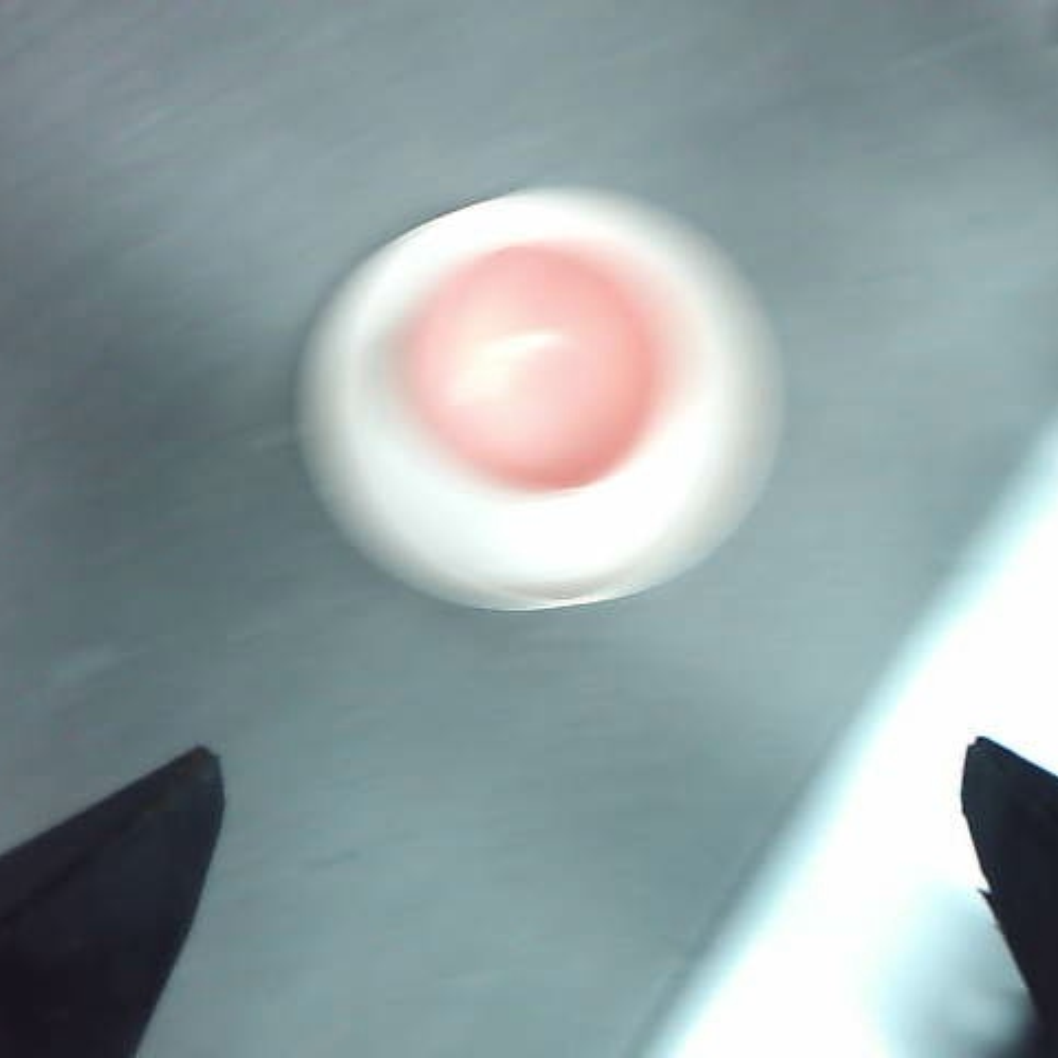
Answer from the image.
Question: What is the depth value of the bowl? [cm] Reply in plain English.
Answer: 48.2 cm from the camera.

Question: What is the depth value of the plate? [cm] Reply in plain English.
Answer: 47.5 cm from the camera.

Question: From this photo, how wide is the plate? [cm] Reply in plain English.
Answer: That'd be about 23.0 cm.

Question: What distance separates the bowl located at (532, 364) from the plate located at (691, 472)? [cm] Reply in plain English.
Answer: Somewhere around 9.3 cm.

